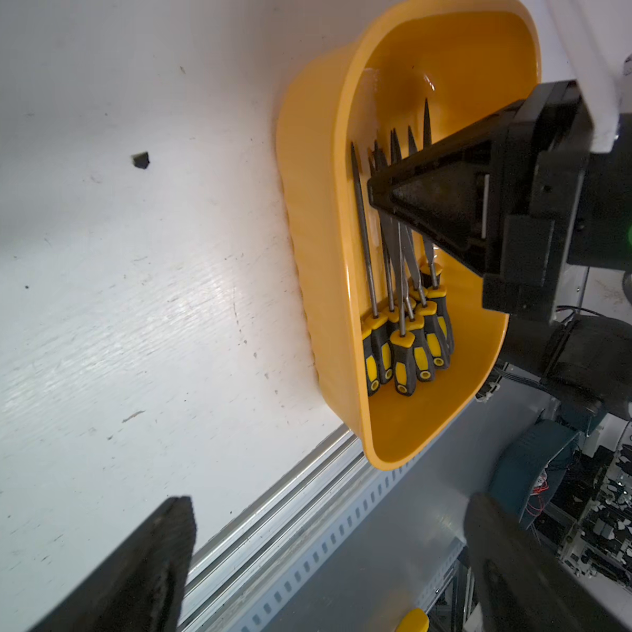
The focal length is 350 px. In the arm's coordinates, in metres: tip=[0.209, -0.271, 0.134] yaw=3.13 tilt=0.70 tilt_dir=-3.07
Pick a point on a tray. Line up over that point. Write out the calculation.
Tray: at (314, 263)
Where the gripper would land: (177, 336)
Offset right in the picture ~ 0.066 m
Offset up in the picture ~ 0.031 m
Picture right, in the arm's axes = (cos(yaw), sin(yaw)) = (cos(3.13), sin(3.13)) = (-1.000, 0.012)
Picture up, in the arm's axes = (-sin(yaw), cos(yaw)) = (-0.012, -1.000)
Move = offset right * picture right + offset up * picture up = 0.066 * (-1.000, 0.012) + 0.031 * (-0.012, -1.000) = (-0.066, -0.030) m
New position = tip + move = (0.209, -0.271) + (-0.066, -0.030) = (0.143, -0.301) m
Length of the move = sqrt((-0.066)**2 + (-0.030)**2) = 0.072 m
Lined up before the move (within 0.02 m)? 0.072 >= 0.02, so no
